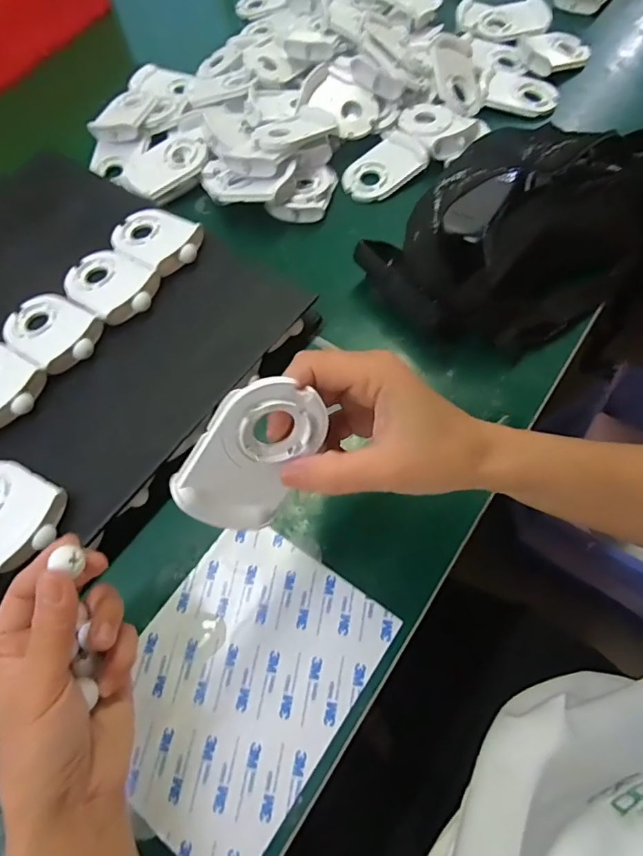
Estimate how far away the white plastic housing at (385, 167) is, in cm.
50.1
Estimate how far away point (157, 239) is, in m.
0.429
